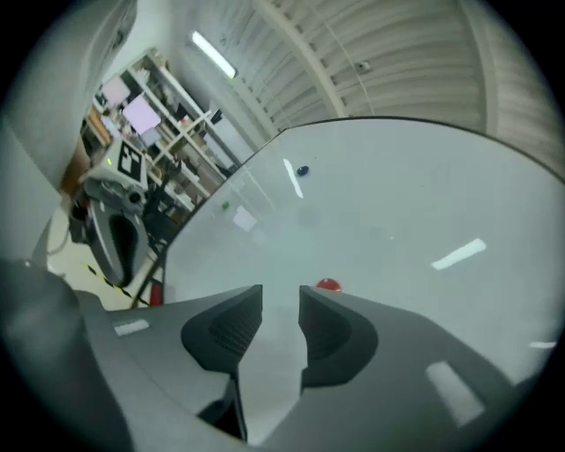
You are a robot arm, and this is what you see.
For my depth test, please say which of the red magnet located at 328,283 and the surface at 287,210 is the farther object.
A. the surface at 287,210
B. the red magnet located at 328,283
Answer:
A
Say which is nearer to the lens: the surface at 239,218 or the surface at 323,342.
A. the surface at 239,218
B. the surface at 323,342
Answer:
B
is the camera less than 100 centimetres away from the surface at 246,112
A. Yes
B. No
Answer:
B
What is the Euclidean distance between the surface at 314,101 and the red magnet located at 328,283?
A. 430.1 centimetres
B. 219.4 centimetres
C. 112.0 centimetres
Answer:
B
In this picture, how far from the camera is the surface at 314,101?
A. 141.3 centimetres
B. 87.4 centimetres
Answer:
A
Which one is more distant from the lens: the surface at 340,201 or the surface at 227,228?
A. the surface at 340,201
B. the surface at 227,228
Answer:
B
